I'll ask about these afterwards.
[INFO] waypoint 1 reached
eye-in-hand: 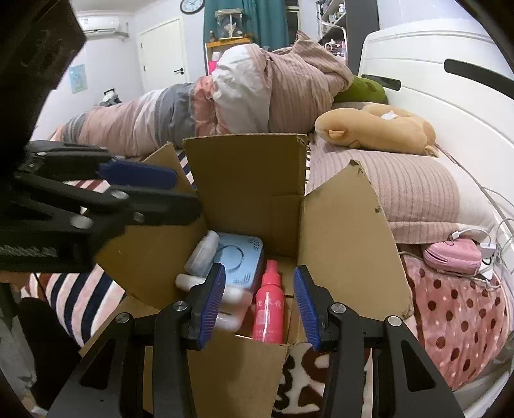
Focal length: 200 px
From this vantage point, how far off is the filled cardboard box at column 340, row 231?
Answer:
134 millimetres
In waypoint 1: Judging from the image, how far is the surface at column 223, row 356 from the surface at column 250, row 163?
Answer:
173 millimetres
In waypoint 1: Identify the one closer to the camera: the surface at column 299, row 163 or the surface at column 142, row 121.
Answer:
The surface at column 299, row 163
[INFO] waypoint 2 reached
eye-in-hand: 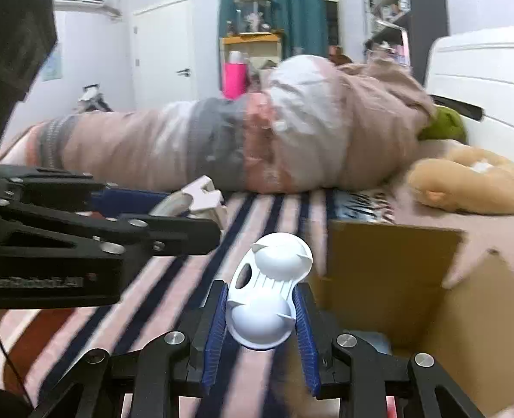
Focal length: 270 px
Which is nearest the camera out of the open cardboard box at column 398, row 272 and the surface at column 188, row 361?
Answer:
The surface at column 188, row 361
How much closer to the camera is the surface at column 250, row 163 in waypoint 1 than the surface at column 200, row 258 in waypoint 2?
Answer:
267 millimetres
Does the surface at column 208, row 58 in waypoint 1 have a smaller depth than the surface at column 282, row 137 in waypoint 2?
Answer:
No
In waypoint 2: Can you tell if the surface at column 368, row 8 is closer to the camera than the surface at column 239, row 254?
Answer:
No
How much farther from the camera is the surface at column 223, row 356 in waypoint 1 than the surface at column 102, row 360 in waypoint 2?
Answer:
37 millimetres
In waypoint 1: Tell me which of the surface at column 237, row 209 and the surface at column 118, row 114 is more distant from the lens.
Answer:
The surface at column 118, row 114
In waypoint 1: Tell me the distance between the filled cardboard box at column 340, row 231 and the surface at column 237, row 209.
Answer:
140 millimetres
